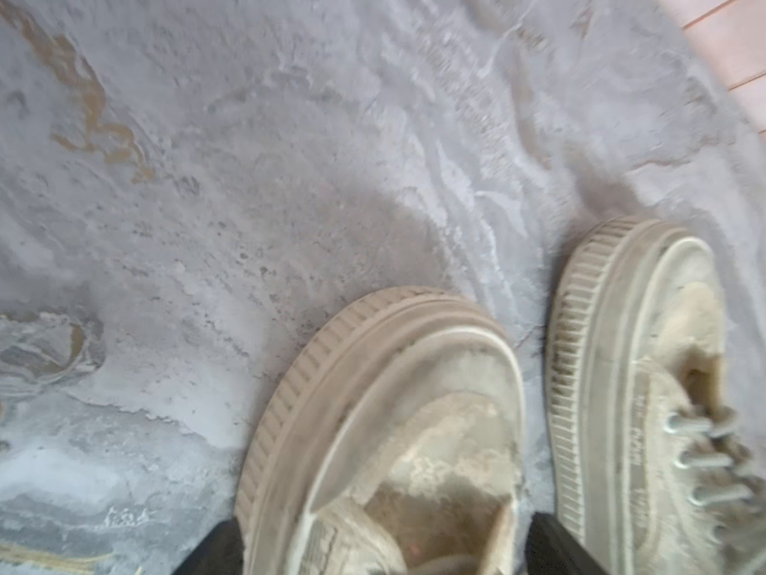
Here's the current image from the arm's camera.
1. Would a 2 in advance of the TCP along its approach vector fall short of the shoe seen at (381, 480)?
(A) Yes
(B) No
B
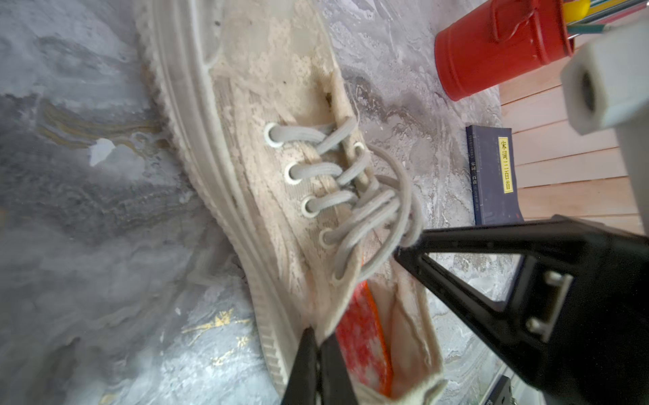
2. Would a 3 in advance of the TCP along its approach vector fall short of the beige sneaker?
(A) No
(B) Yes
A
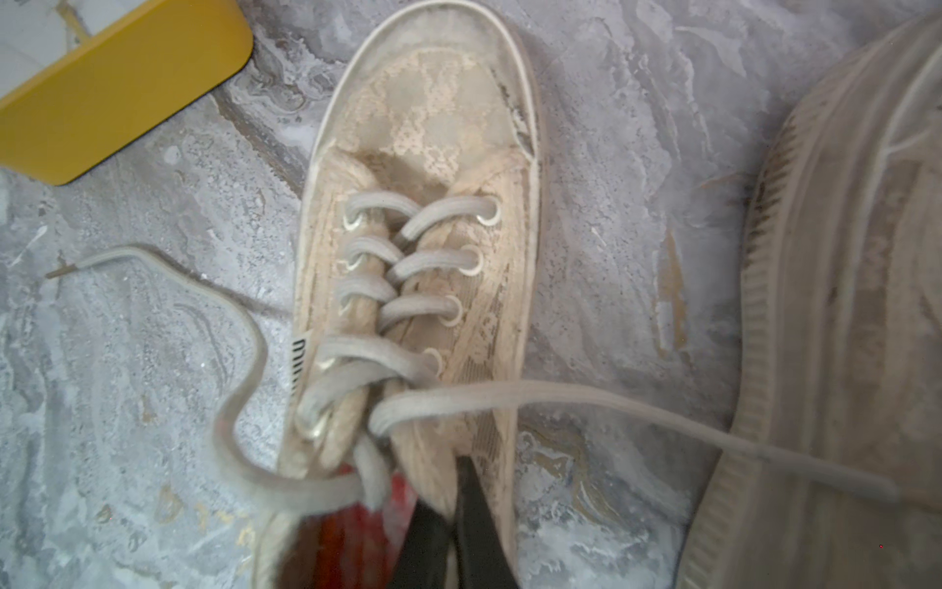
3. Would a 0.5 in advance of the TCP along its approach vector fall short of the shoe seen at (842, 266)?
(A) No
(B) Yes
B
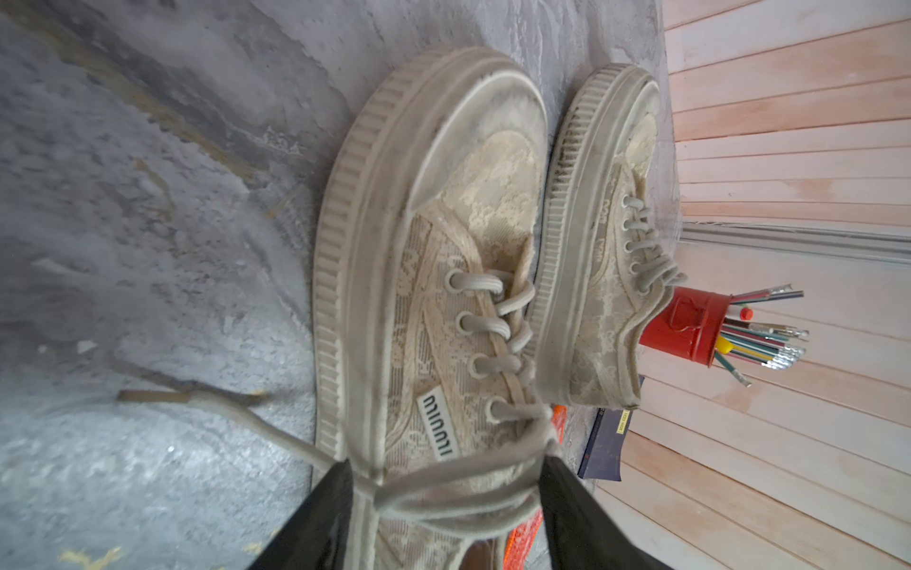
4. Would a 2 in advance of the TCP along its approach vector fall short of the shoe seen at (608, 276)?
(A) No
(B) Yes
B
